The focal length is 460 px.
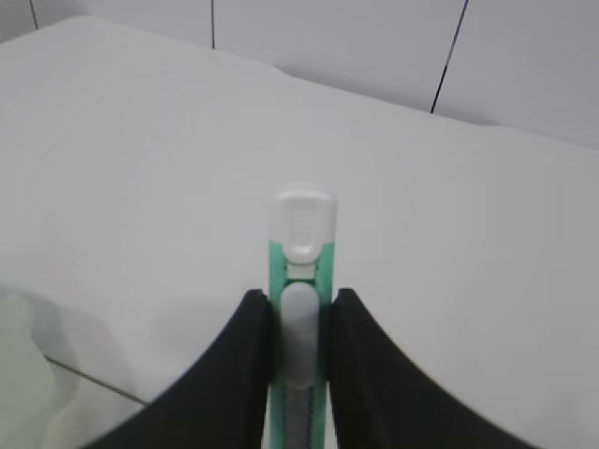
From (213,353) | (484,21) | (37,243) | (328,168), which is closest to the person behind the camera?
(213,353)

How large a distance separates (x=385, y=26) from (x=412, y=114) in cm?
13.8

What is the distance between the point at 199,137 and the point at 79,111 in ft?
0.568

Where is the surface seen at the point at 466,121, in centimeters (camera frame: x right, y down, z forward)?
(26.2, -13.5, 73.0)

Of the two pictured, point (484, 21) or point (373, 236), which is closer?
point (373, 236)

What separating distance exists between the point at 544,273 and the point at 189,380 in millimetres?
482

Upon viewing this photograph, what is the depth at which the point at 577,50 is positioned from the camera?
618 millimetres

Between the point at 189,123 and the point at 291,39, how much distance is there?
0.256m

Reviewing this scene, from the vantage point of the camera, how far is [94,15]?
2.984 ft

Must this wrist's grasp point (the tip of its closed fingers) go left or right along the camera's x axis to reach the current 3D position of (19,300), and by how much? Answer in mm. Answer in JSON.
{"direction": "left", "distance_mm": 197}

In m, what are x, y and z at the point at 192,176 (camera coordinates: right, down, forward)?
(-0.129, -0.036, 0.545)

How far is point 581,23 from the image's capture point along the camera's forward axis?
0.600 m

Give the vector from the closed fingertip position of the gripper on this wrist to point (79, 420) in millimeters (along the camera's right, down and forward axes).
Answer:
(-151, 121, 196)

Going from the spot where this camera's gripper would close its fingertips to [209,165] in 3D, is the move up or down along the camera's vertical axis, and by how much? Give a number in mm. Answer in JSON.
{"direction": "up", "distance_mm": 76}

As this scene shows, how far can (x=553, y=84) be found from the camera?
25.72 inches

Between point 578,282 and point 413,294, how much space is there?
0.586 feet

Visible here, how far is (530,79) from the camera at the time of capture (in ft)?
2.167

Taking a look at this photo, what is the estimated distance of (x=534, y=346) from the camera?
404 millimetres

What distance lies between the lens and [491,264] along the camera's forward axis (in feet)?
1.572

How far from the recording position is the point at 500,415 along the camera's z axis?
35.2cm

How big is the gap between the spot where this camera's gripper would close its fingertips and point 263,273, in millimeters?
321

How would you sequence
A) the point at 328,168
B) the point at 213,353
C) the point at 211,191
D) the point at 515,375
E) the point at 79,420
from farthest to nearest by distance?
the point at 328,168 > the point at 211,191 > the point at 515,375 > the point at 79,420 > the point at 213,353

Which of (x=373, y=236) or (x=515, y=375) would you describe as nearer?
(x=515, y=375)

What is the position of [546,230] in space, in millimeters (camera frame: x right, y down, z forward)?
(281, 28, 530)

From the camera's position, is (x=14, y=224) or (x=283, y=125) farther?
(x=283, y=125)

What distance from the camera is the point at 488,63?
26.36 inches

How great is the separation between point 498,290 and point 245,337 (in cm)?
41.7
